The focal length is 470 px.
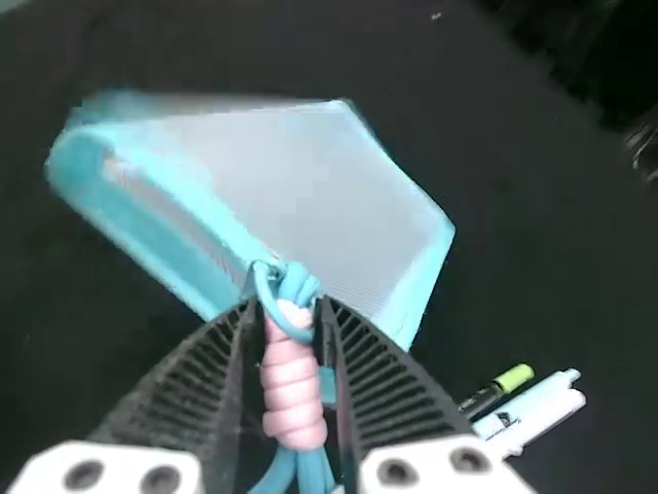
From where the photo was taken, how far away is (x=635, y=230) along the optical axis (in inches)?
14.12

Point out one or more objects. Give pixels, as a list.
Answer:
- pouch (279, 201)

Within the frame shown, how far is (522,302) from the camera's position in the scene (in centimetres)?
31.3

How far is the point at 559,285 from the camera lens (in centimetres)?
32.4

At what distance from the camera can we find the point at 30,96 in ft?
0.931

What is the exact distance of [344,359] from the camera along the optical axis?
0.106 meters

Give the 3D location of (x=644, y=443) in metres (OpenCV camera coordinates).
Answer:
(0.205, 0.129, 0.297)

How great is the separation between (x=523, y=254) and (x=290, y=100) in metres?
0.196

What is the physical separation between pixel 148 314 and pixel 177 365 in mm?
172

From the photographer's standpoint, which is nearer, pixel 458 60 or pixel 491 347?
pixel 491 347

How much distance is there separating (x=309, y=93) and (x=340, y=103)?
0.078ft

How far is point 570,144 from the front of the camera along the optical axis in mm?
376

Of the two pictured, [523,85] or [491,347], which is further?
[523,85]

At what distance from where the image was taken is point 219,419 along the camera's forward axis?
87 mm

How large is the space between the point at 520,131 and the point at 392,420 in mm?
337

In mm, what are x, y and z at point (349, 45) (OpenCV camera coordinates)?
(20, -150, 361)

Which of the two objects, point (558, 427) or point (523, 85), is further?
point (523, 85)

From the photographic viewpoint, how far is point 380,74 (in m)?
0.357
